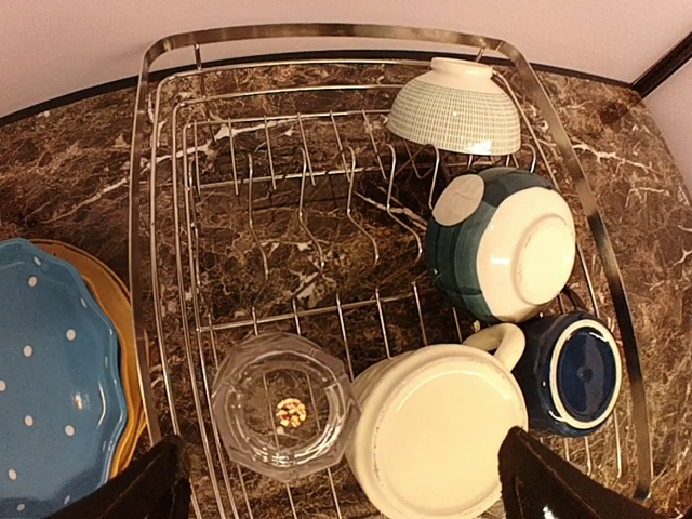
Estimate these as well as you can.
Query: If the gripper is at the image centre, which way, right or left, must it move in the image to get away from the white patterned bowl seen at [454, 107]?
1: left
2: right
Result: 1
Query: Suppose the left side of the image were blacked out. Would the part of the yellow plate seen at [122, 324] be hidden?
1: yes
2: no
Result: 1
Query: From the middle of the image, which direction, left or right, should a sideways sweep go so that it reaches the border having never met the blue dotted plate seen at [50, 380]?
1: right
2: left
Result: 1
